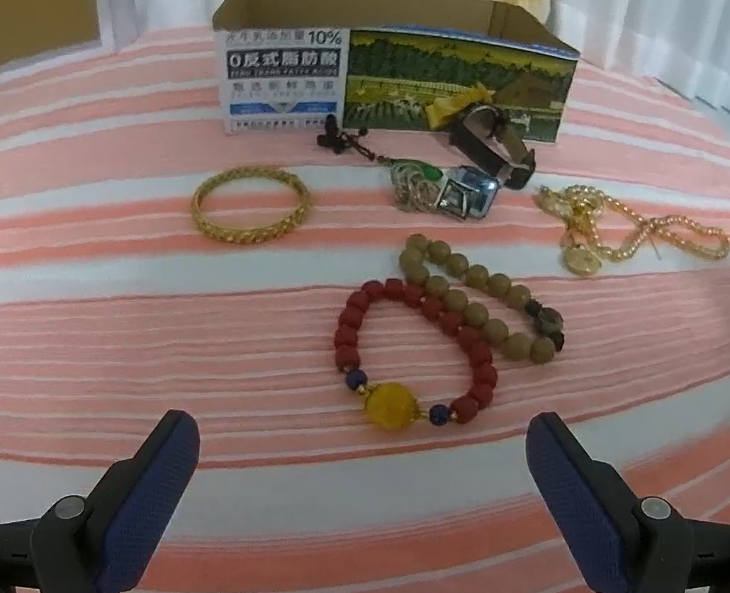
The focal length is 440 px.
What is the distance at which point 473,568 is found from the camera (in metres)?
0.118

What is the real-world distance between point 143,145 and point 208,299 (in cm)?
17.2

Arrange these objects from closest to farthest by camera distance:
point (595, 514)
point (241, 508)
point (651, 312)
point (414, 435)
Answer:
point (595, 514) < point (241, 508) < point (414, 435) < point (651, 312)

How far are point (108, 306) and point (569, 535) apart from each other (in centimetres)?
19.7

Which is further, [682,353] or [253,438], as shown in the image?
[682,353]

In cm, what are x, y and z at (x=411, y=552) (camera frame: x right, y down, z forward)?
(1.5, 8.1, 12.2)

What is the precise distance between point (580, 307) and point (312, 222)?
14.8cm

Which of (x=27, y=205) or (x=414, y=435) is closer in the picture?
(x=414, y=435)

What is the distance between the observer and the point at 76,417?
0.138m

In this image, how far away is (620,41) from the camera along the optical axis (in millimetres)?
628

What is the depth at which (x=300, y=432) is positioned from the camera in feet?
0.487

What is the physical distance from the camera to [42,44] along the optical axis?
1.556 ft

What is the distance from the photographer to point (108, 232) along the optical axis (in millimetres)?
212

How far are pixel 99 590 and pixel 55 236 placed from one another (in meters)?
0.224

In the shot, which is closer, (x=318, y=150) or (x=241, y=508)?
(x=241, y=508)

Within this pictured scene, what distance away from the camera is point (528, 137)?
1.089ft

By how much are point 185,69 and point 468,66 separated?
1.004 ft

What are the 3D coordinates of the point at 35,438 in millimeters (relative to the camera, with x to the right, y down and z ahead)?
(-128, 55, 128)

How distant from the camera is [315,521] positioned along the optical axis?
12.6 centimetres

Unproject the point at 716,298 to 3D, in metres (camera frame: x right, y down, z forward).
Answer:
(0.238, 0.002, 0.225)

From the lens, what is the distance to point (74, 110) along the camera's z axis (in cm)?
32.8

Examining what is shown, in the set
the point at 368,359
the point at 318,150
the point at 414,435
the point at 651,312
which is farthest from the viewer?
the point at 318,150

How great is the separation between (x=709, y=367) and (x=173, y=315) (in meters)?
0.275
